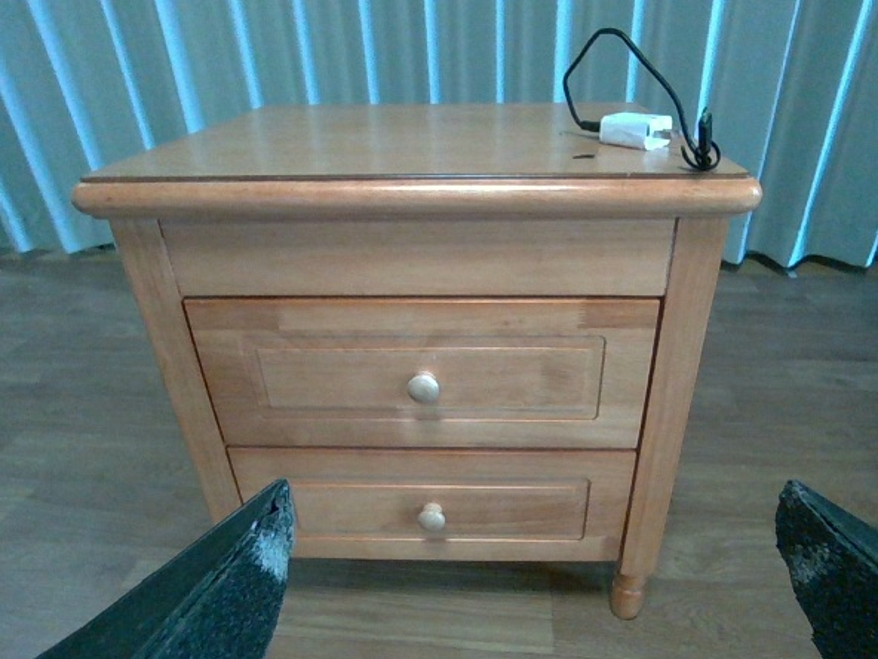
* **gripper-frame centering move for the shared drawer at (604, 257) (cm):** 8.5 to the right / 8.1 down
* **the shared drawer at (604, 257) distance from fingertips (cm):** 35.9
